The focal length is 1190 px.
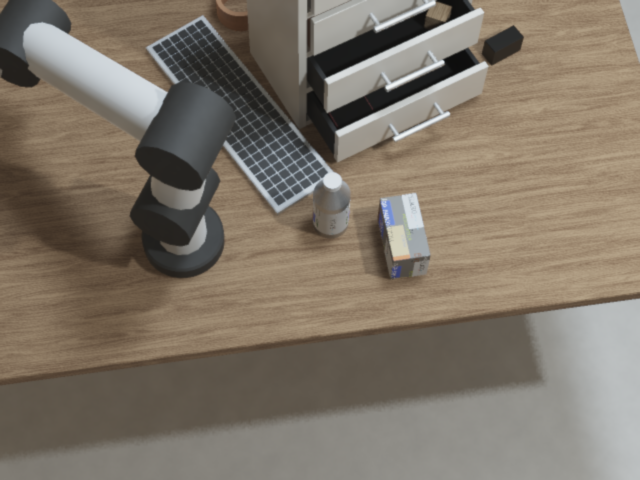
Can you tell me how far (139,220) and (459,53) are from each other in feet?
2.262

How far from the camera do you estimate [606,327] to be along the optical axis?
2.968 m

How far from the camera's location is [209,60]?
2.235 m

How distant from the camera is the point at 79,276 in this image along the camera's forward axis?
6.742 feet

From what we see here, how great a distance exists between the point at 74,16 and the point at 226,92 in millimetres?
352

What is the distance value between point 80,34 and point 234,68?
31.1 cm

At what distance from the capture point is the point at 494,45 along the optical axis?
2225 millimetres

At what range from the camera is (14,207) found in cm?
211.2

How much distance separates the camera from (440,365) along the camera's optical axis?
114.87 inches

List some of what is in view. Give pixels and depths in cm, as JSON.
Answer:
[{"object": "bottle", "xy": [331, 206], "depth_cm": 199.3}]

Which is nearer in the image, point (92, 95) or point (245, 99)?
point (92, 95)

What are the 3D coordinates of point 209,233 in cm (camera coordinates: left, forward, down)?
(19.1, 205.6, -1.1)

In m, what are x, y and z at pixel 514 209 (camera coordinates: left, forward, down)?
(-0.348, 2.124, -0.055)

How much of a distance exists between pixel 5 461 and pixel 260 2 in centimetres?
135.5

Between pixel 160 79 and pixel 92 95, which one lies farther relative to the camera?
pixel 160 79

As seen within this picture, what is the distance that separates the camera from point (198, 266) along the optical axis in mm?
2030

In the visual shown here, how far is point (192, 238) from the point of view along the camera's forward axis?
6.550 feet

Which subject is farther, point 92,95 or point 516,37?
point 516,37
